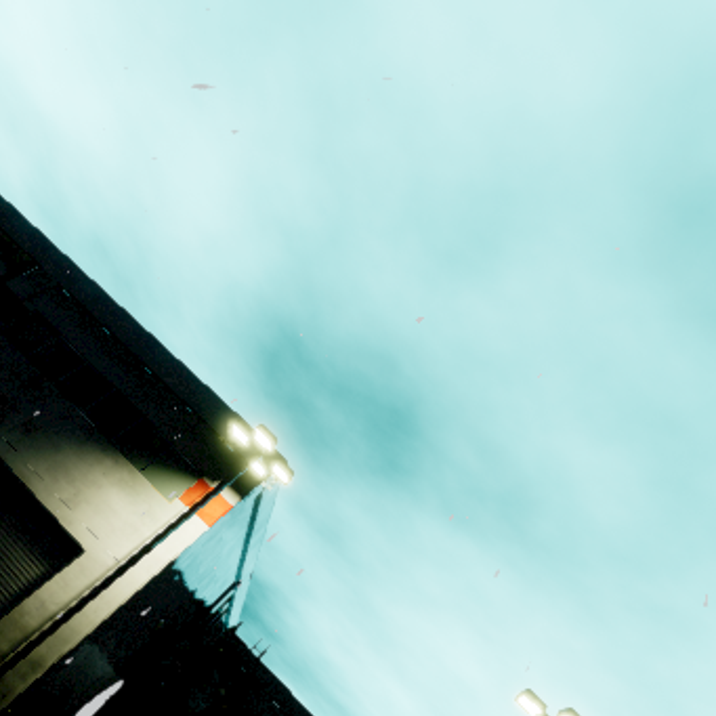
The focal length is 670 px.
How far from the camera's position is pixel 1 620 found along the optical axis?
1797 centimetres

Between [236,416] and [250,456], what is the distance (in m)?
2.31

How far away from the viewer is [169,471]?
2177 centimetres

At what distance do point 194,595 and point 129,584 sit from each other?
7.54 m

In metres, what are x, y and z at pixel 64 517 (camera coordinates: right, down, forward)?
(-8.96, 4.86, 19.97)

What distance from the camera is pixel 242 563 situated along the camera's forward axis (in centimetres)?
2843

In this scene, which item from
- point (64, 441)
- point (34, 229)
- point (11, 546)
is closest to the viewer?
point (11, 546)

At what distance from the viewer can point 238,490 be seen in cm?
2158

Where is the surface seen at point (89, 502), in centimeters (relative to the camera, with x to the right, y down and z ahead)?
(-837, 451, 2041)

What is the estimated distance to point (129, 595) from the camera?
1892 centimetres

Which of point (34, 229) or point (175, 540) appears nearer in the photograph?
point (175, 540)

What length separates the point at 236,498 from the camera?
2139 centimetres

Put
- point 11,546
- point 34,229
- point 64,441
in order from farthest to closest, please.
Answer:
1. point 34,229
2. point 64,441
3. point 11,546

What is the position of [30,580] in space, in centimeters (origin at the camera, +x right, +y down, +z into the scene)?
(-951, 644, 1900)

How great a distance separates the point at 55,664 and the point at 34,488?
5.28 metres

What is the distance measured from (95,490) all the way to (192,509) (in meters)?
3.78

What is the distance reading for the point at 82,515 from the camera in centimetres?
2014

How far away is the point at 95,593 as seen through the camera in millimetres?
17188

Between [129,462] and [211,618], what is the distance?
1379 centimetres

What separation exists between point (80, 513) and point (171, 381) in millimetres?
5370

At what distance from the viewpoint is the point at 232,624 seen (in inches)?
1449

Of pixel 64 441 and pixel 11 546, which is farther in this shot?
pixel 64 441
